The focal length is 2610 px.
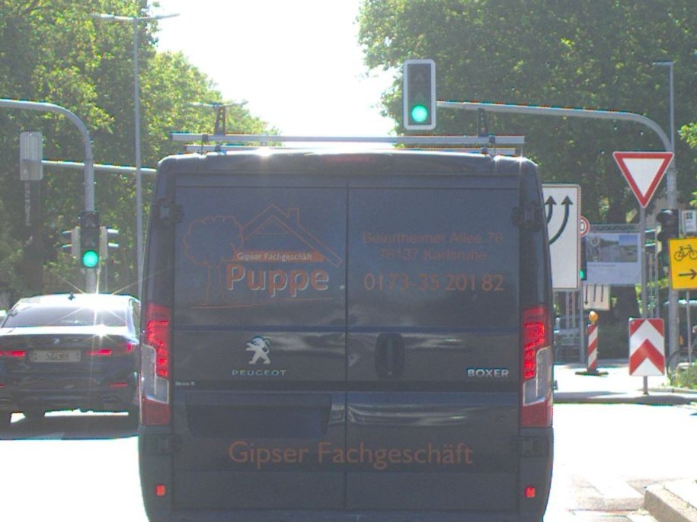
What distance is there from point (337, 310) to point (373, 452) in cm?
69

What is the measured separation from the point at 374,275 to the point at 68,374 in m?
15.0

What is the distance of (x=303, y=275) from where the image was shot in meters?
12.3

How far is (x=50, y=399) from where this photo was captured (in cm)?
2687

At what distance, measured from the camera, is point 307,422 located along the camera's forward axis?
12.4m

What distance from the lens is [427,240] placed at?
40.3 ft

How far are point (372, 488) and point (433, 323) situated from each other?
2.69ft

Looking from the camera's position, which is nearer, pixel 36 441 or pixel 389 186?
pixel 389 186

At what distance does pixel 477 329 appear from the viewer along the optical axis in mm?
12287

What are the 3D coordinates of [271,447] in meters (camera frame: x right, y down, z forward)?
(-0.36, 0.87, 12.28)

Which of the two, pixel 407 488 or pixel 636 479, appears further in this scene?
pixel 636 479

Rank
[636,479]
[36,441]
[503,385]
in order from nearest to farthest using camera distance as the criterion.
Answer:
[503,385]
[636,479]
[36,441]

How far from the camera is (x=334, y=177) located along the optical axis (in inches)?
484

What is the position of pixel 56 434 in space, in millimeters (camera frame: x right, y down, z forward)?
(-2954, 1739, 26461)

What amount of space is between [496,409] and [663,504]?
6.04 meters

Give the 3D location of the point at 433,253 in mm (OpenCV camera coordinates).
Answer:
(397, -38, 12294)

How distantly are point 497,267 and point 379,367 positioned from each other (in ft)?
2.39

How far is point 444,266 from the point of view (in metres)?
12.3

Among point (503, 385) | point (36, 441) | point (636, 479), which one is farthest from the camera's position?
point (36, 441)

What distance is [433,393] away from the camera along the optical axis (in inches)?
485

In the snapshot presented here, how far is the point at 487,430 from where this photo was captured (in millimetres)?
12264

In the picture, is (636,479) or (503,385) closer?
(503,385)

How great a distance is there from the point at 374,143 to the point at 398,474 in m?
1.62
